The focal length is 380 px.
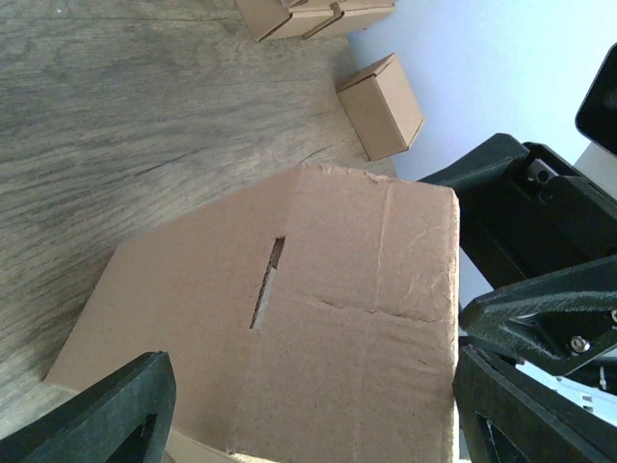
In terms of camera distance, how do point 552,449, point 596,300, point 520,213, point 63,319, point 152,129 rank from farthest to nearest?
point 152,129
point 63,319
point 520,213
point 596,300
point 552,449

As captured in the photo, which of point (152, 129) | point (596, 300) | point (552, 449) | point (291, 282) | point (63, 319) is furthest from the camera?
point (152, 129)

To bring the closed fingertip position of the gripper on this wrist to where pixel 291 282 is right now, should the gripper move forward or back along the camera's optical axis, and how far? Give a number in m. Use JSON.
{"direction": "forward", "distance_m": 0.019}

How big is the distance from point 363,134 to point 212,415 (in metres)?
0.485

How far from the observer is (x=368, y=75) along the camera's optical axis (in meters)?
0.487

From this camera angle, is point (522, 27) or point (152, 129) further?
point (522, 27)

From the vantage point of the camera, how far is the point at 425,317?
0.105m

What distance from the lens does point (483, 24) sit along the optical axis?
52.4 cm

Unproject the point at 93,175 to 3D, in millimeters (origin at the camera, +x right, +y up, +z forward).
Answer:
(-148, 40, 252)

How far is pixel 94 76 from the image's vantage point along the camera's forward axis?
26.4 cm

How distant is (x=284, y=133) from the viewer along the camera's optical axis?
1.370ft

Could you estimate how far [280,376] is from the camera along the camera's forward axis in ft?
0.332

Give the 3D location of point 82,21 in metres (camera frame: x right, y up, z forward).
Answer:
(-0.163, 0.151, 0.264)

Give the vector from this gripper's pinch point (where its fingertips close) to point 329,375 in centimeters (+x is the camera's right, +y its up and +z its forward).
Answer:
(0.4, -0.2, 0.4)

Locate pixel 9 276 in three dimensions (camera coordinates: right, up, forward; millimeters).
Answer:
(-169, -23, 208)

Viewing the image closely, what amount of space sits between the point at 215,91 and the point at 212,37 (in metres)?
0.056

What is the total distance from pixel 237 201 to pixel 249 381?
0.080 metres

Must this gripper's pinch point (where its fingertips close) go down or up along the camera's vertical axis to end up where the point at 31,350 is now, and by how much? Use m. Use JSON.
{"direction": "down", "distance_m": 0.031}

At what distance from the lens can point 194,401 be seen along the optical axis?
0.111m

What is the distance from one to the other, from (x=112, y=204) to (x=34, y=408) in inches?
5.08

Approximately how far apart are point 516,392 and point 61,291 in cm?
24.7

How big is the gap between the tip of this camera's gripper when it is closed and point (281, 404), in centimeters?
1.3

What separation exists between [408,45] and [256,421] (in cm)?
62.1

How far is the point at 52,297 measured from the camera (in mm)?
222

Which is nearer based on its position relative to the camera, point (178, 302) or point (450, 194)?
point (450, 194)

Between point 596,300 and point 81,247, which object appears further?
point 81,247

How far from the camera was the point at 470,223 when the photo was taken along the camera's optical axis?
212mm
